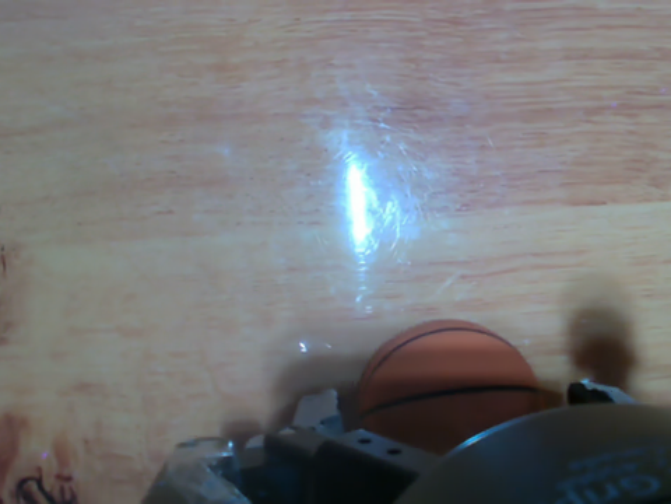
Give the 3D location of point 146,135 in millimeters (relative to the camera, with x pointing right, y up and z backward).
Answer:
(-75, 46, -251)

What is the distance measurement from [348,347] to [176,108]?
116mm

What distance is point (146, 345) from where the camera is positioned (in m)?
0.246

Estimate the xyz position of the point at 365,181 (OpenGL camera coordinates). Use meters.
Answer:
(0.012, 0.028, -0.249)

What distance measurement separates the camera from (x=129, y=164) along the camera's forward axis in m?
0.250

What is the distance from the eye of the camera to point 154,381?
24.6 cm

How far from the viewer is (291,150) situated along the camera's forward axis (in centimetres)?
25.0

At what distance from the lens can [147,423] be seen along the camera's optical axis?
24.5cm

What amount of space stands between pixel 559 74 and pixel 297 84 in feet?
0.340

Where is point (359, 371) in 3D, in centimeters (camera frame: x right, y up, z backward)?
(1.0, -4.6, -24.5)

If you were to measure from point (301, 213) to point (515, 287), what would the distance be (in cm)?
8.8

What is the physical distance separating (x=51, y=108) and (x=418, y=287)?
0.528ft

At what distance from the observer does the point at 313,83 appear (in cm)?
25.1

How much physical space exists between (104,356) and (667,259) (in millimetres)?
221

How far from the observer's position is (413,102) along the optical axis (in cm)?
25.0

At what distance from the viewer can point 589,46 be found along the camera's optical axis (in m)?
0.250

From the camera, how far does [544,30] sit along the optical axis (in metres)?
0.251

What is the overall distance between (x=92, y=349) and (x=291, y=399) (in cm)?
7.9
